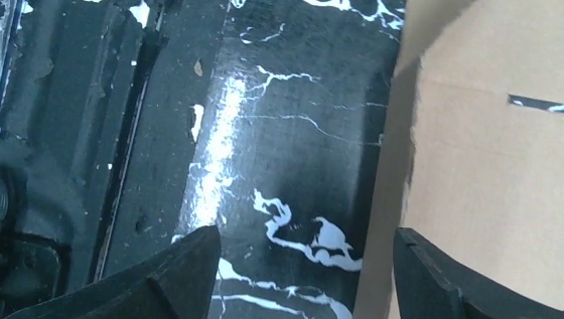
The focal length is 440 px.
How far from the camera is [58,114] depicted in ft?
0.772

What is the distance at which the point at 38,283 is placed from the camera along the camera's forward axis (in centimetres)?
23.2

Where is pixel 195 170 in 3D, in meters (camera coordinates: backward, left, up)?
(-0.228, 0.043, -0.006)

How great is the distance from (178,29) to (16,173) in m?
0.111

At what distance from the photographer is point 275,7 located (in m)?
0.224

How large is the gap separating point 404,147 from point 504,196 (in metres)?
0.065

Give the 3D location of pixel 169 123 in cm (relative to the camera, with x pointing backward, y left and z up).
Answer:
(-23.3, 5.7, 1.8)

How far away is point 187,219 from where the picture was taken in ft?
0.751

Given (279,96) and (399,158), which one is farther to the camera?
(279,96)

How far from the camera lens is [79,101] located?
235mm

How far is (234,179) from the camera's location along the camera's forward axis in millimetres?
227

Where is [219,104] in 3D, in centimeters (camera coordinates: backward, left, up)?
(-22.7, 3.1, 2.8)

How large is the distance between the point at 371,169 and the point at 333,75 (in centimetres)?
5.1

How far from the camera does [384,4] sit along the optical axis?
220 millimetres

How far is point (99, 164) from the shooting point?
23.5cm

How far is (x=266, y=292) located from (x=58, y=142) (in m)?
0.131

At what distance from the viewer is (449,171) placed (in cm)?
21.8

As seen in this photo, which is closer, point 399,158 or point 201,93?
point 399,158

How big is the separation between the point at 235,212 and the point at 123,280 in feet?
0.426
